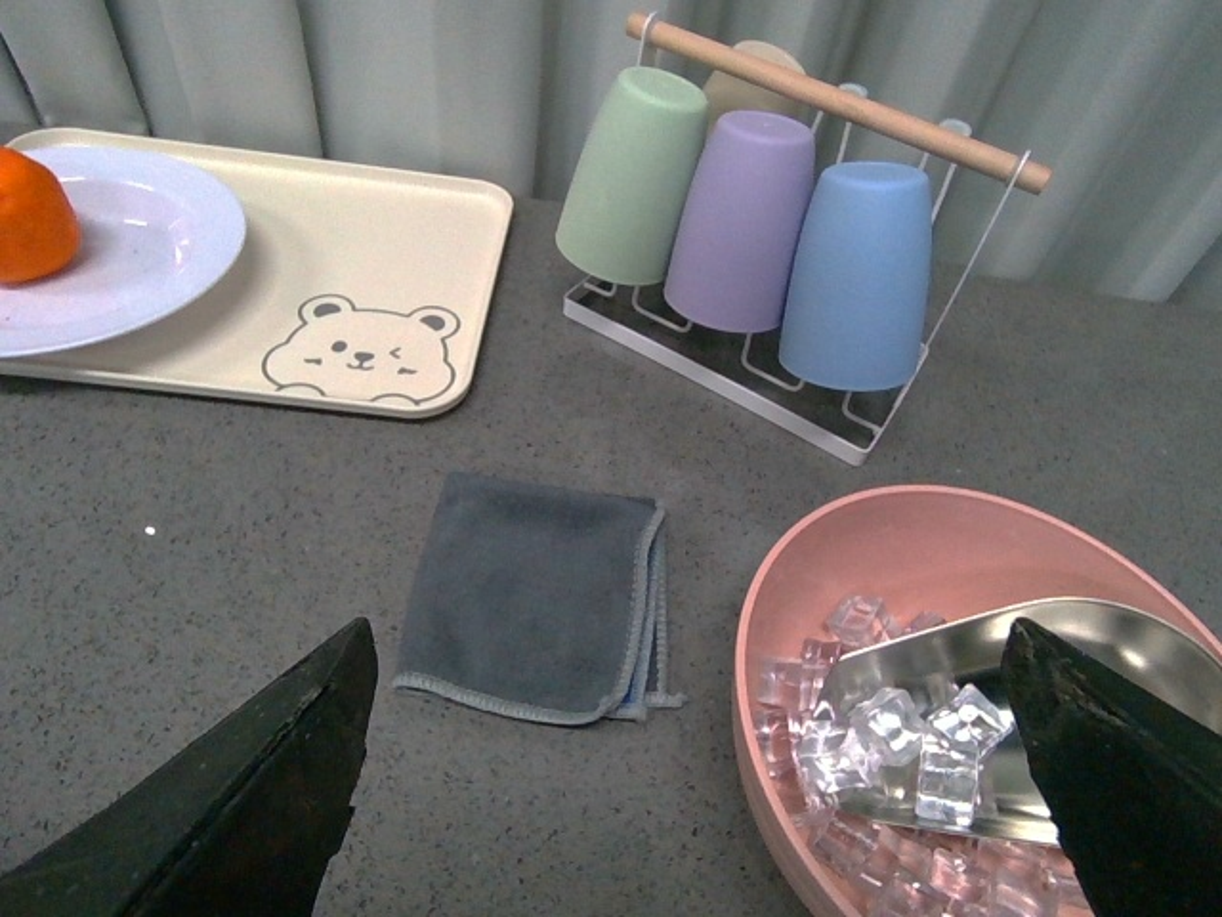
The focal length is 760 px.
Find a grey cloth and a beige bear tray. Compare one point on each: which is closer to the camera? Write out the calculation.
Grey cloth: at (537, 606), depth ≈ 36.8 cm
Beige bear tray: at (354, 297), depth ≈ 51.8 cm
Comparison: 36.8 < 51.8
Closer: grey cloth
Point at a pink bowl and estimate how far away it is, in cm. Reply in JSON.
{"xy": [951, 553], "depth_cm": 34.4}
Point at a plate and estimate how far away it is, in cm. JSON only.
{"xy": [163, 224], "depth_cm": 53.4}
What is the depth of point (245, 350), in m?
0.47
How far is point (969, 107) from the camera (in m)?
0.58
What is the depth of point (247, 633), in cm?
34.9
